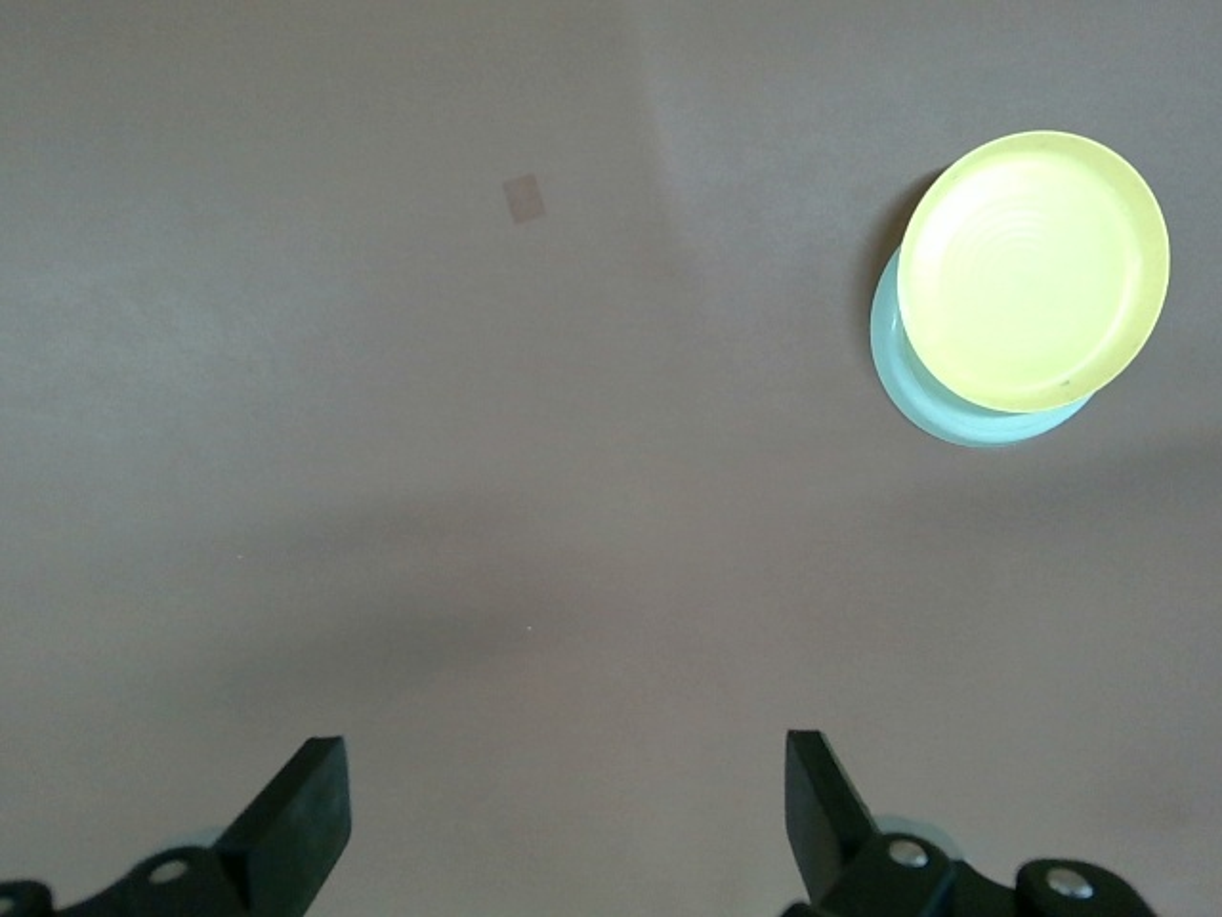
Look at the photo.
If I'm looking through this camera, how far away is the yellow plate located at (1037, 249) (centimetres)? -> I'd say 48.0 centimetres.
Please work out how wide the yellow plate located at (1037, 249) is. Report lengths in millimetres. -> The yellow plate located at (1037, 249): about 176 millimetres.
